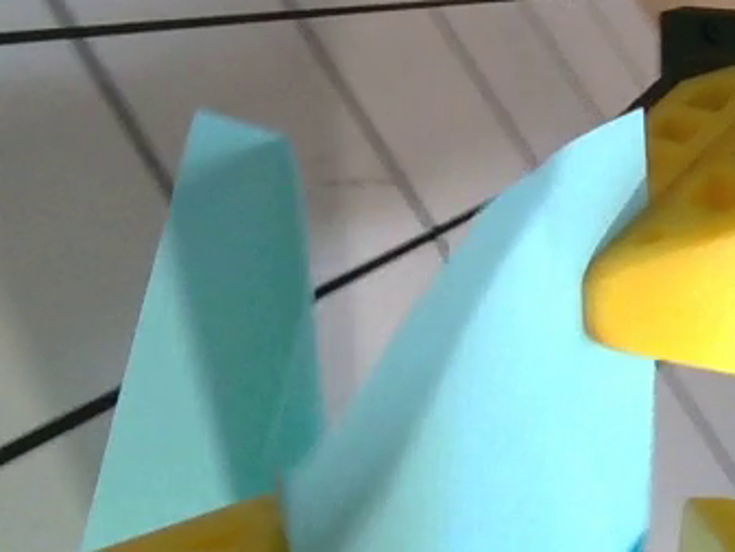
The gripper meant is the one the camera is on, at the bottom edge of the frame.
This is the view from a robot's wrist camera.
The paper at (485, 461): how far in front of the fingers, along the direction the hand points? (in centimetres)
2.0 centimetres
